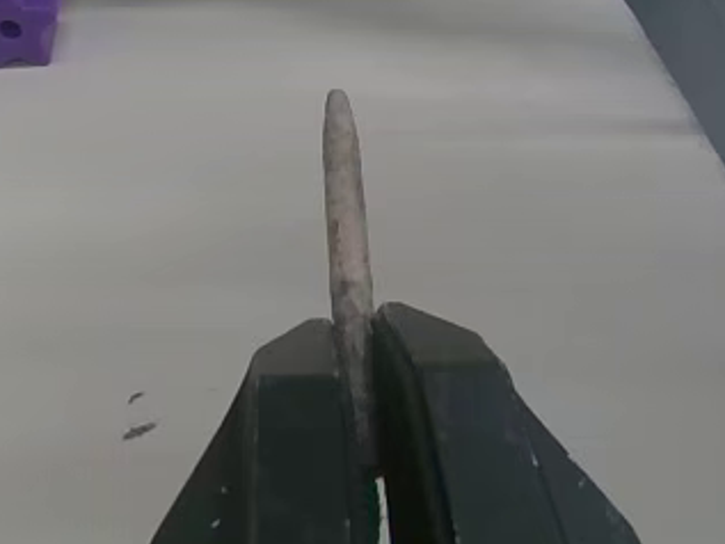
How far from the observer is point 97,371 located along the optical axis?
0.704 feet

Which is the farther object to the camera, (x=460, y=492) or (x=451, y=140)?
(x=451, y=140)

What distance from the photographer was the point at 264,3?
0.343 m

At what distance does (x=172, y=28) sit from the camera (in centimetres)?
32.9

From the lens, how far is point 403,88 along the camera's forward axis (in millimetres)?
304

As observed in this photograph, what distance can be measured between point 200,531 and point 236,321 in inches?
6.34

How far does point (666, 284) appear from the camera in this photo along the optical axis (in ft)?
0.798

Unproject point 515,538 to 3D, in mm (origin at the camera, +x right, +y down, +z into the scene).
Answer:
(11, 19, 65)

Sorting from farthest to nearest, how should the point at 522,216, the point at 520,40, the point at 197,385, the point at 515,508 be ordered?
the point at 520,40, the point at 522,216, the point at 197,385, the point at 515,508

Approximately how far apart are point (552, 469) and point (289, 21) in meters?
0.288

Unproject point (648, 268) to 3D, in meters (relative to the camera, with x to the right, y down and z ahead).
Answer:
(0.075, -0.001, 0.247)

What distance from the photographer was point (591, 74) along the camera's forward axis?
1.028 ft

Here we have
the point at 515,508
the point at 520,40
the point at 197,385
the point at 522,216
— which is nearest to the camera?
the point at 515,508

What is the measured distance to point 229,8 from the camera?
340 mm

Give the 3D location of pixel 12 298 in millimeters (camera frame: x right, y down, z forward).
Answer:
(-92, 7, 230)

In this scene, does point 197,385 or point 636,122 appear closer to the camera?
point 197,385

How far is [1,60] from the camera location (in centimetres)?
30.5

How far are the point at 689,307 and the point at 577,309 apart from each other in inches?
1.13

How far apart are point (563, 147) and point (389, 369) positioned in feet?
0.697

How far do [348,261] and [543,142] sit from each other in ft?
0.639

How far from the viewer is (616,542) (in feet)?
0.219

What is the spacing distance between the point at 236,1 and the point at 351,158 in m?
0.248
